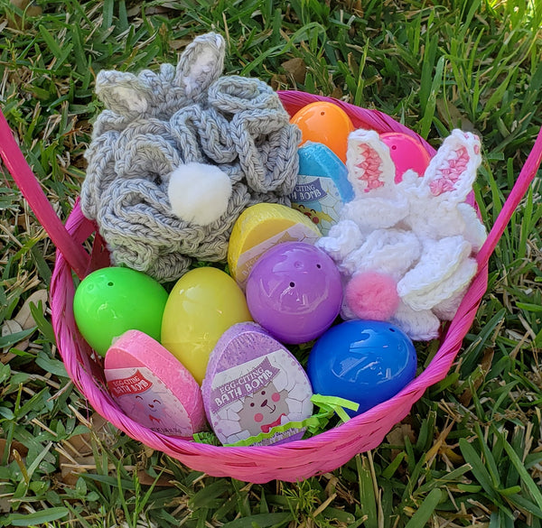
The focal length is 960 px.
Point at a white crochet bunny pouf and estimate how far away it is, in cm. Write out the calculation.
Location: (407, 235)
Edge pixels: (397, 325), (454, 130)
Apparent size = √((454 - 397)² + (325 - 130)²) = 203 px
True size ≈ 9.5 cm
Distance = focal length · true size / apparent size = 960 · 9.5 / 203 = 44.9 cm
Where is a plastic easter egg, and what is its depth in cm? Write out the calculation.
Location: (200, 316)
Edge pixels: (181, 362), (220, 271)
Apparent size = √((220 - 181)² + (362 - 271)²) = 99 px
True size ≈ 4.6 cm
Distance = focal length · true size / apparent size = 960 · 4.6 / 99 = 44.6 cm
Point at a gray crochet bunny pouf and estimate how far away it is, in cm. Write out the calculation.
Location: (183, 160)
Edge pixels: (111, 261), (245, 78)
Apparent size = √((245 - 111)² + (261 - 78)²) = 227 px
True size ≈ 10.8 cm
Distance = focal length · true size / apparent size = 960 · 10.8 / 227 = 45.7 cm
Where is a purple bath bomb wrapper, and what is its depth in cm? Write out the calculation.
Location: (255, 388)
Edge pixels: (232, 326), (275, 443)
Apparent size = √((275 - 232)² + (443 - 326)²) = 125 px
True size ≈ 5.6 cm
Distance = focal length · true size / apparent size = 960 · 5.6 / 125 = 43.0 cm
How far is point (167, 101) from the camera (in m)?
0.471
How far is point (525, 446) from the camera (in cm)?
46.5
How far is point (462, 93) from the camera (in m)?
0.577
